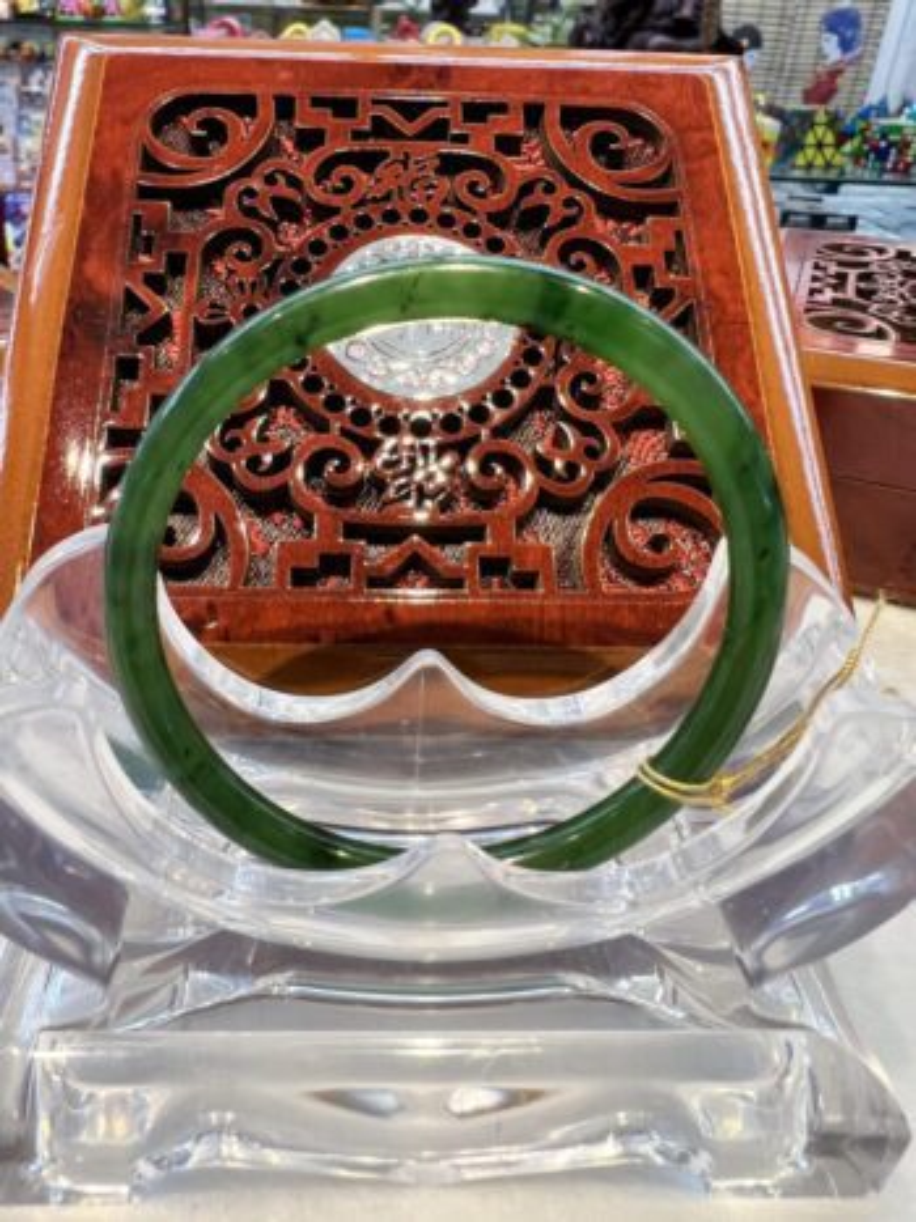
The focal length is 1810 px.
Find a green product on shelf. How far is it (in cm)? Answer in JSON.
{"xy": [435, 302], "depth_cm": 18.1}
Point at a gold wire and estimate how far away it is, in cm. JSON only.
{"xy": [770, 754], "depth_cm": 20.2}
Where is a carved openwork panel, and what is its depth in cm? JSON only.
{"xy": [430, 404], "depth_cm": 27.3}
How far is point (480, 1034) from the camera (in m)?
0.198
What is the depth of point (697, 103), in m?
0.295
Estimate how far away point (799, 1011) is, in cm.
20.5
